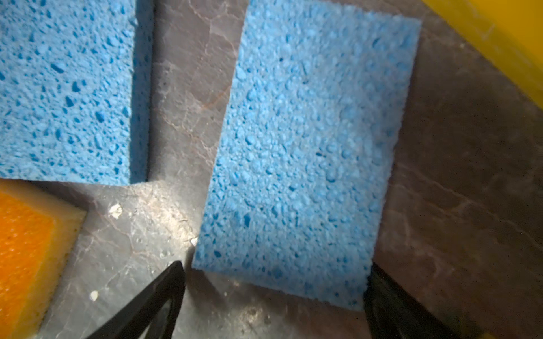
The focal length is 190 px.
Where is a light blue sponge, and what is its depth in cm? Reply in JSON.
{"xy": [312, 124], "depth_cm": 8.3}
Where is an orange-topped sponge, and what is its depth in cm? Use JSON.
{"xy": [57, 221], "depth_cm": 8.9}
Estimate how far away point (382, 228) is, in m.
0.096
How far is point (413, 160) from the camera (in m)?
0.096
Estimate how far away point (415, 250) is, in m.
0.095
